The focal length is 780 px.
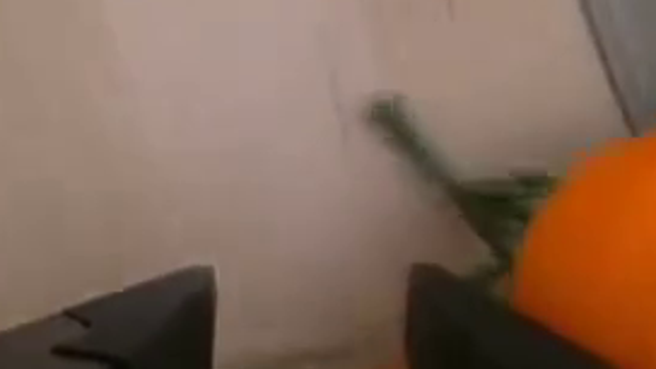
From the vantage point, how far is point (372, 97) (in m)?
0.14

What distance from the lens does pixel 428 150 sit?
0.14 meters

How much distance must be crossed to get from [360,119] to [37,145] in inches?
2.23

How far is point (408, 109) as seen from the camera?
5.59 inches

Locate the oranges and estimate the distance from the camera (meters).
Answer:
[601,307], 0.090 meters

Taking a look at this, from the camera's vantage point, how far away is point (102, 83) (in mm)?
130

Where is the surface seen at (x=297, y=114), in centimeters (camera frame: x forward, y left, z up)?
(13.8, 0.6, 1.2)

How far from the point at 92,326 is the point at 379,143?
0.08 metres

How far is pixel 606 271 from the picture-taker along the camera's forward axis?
0.302ft

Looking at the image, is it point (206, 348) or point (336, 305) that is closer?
point (206, 348)

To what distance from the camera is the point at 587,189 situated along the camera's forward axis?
10.1 centimetres

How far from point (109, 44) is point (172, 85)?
13 millimetres

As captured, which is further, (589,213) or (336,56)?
(336,56)

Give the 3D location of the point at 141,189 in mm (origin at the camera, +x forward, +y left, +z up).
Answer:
(131, 32, -1)

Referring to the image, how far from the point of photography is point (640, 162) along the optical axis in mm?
99

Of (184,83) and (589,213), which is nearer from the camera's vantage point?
(589,213)

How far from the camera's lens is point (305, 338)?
0.442 ft
